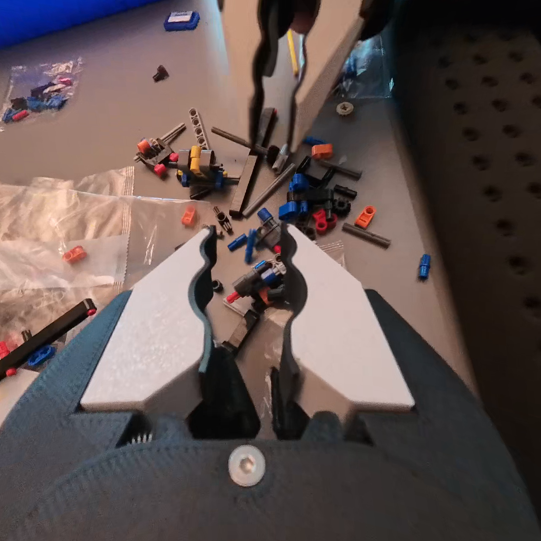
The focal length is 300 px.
point-to-point distance the grey table at (110, 78)–the yellow-and-grey sub-assembly at (198, 166) (cm): 19.3
depth offset the spot at (57, 264) relative to the black perforated mat at (508, 212) (cm): 4.0
the yellow-and-grey sub-assembly at (198, 166) distance from lens (cm): 20.3
the long black beam at (14, 354) depth (from camera) (cm): 17.0
range to the grey table at (110, 78) (cm): 29.1
